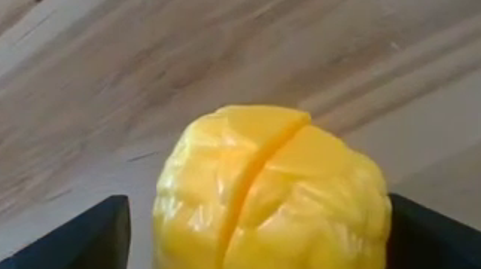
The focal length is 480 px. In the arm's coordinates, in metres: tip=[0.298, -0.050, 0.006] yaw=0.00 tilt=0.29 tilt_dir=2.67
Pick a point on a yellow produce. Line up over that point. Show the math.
Yellow produce: pixel (271, 241)
Going straight down, the gripper lands at: (257, 214)
Error right in the picture ≈ 0.007 m
Error up in the picture ≈ 0.007 m, after correcting for the viewing angle (in raw pixels, the point is below the landing spot)
Picture right, in the arm's axes = (cos(yaw), sin(yaw)) = (cos(0.00), sin(0.00)) = (1.000, 0.000)
Picture up, in the arm's axes = (-sin(yaw), cos(yaw)) = (0.000, 1.000)
Move = error right * picture right + error up * picture up = 0.007 * (1.000, 0.000) + 0.007 * (0.000, 1.000) = (0.007, 0.007) m
New position = tip + move = (0.298, -0.050) + (0.007, 0.007) = (0.305, -0.043) m
Distance to move = sqrt(0.007^2 + 0.007^2) = 0.010 m
Lined up to begin with (within 0.02 m)? 0.010 < 0.02, so yes
